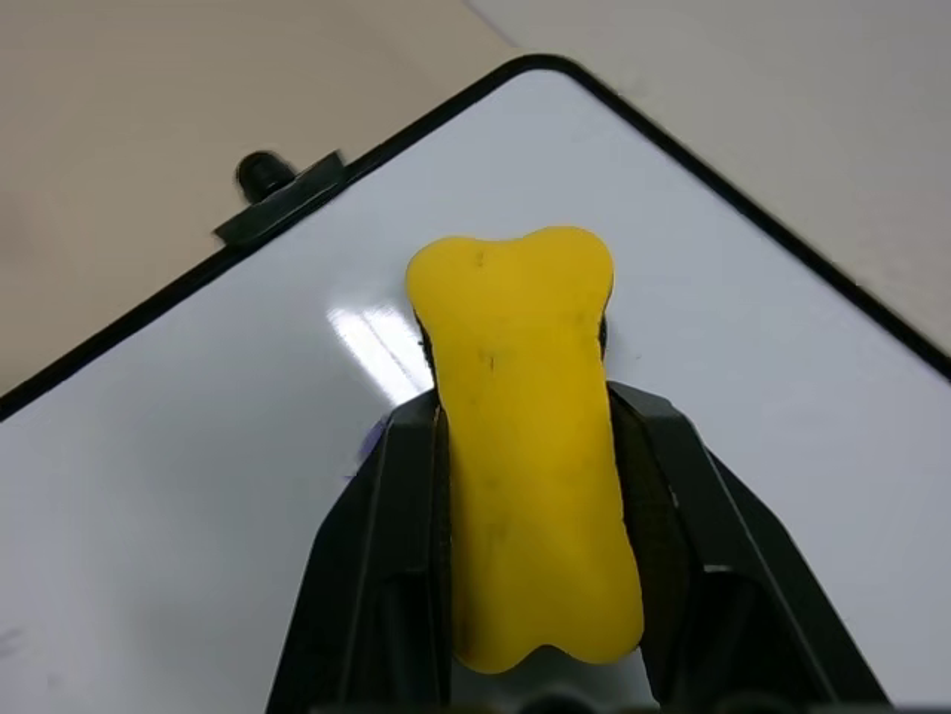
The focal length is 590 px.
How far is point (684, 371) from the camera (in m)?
0.113
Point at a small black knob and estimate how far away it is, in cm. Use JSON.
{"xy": [262, 174], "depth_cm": 13.7}
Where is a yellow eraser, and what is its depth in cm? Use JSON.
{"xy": [510, 311], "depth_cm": 9.5}
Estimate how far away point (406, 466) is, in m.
0.074
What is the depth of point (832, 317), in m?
0.115
